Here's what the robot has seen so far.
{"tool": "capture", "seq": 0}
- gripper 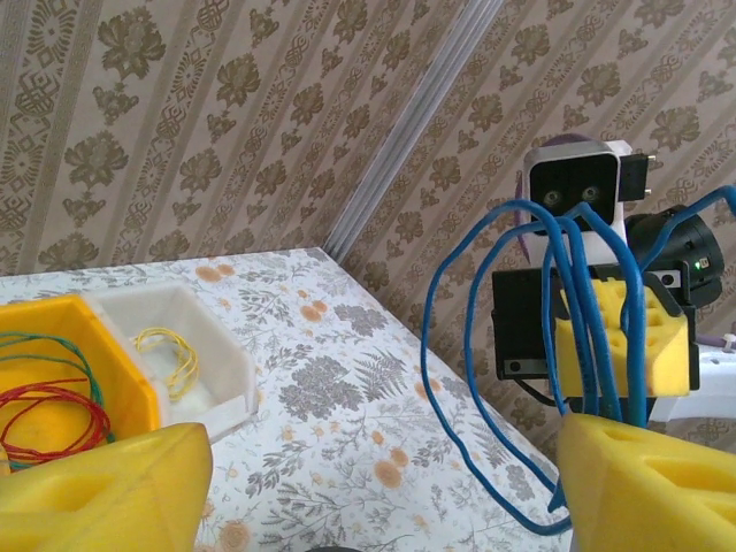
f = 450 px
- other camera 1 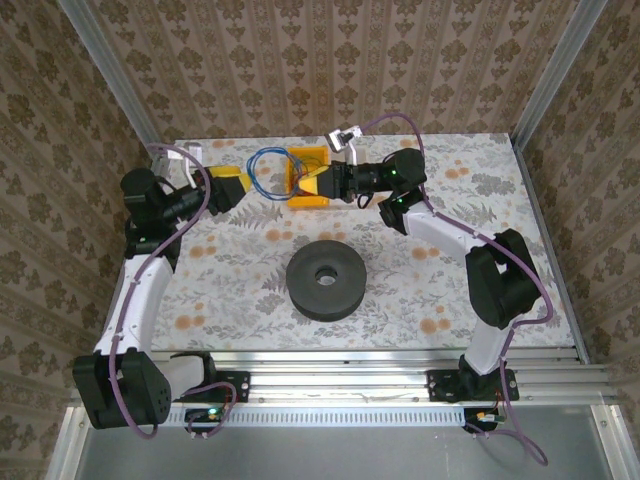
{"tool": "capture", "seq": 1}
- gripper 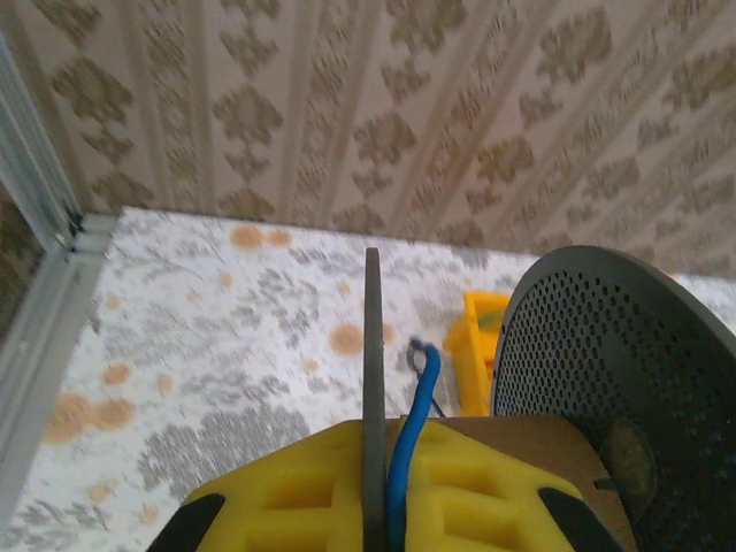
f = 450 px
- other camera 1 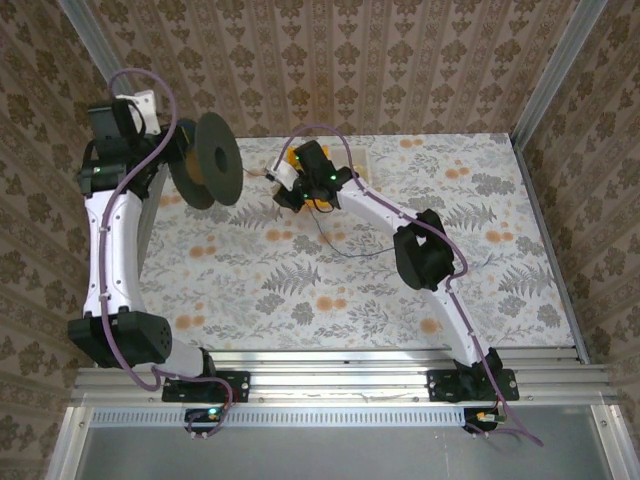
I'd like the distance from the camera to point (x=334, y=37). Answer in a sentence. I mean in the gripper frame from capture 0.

Along the camera's viewing axis, point (x=334, y=37) is 635 mm out.

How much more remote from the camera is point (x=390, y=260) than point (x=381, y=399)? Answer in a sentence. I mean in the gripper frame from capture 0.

Relative to the camera, point (x=390, y=260) is deeper than point (x=381, y=399) by 297 mm.

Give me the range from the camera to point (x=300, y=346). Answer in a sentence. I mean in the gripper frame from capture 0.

In camera coordinates, point (x=300, y=346) has a depth of 691 mm.

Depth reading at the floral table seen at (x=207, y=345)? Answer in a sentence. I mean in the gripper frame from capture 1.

Measured from the camera, the floral table seen at (x=207, y=345) is 473 mm away.

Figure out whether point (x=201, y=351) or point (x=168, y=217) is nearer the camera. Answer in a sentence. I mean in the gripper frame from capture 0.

Comparing point (x=168, y=217) and point (x=201, y=351), the smaller distance from the camera belongs to point (x=201, y=351).

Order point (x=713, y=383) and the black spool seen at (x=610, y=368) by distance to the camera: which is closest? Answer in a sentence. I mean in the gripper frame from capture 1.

Looking at point (x=713, y=383) and the black spool seen at (x=610, y=368), what sits nearer the lens is point (x=713, y=383).

